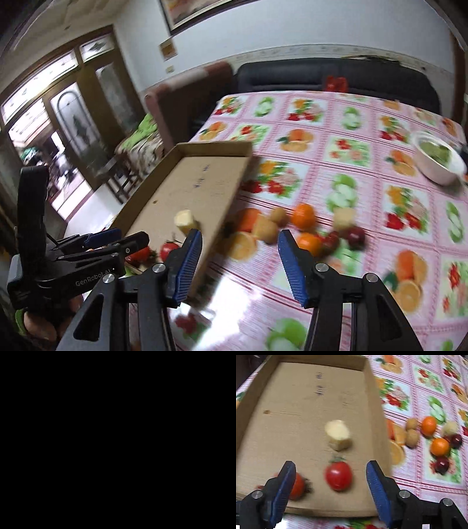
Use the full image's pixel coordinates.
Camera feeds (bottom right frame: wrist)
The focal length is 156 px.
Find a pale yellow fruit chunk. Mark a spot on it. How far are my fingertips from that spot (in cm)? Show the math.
Where the fingertips would meet: pixel (330, 464), depth ≈ 13.1 cm
Pale yellow fruit chunk: pixel (338, 433), depth ≈ 19.6 cm
Forward = object depth − fingertip depth = 19.6 − 13.1 = 6.5 cm
Right of the fingertips ≈ 1.0 cm
Down from the fingertips ≈ -2.2 cm
Total distance = √(forward² + right² + down²) = √(6.5² + 1.0² + (-2.2)²) = 6.9 cm
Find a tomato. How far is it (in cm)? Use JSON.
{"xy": [338, 477], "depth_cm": 16.2}
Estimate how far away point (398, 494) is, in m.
0.07
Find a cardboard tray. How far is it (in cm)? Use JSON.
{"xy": [376, 419], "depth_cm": 23.0}
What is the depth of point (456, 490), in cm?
18.2
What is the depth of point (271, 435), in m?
0.21
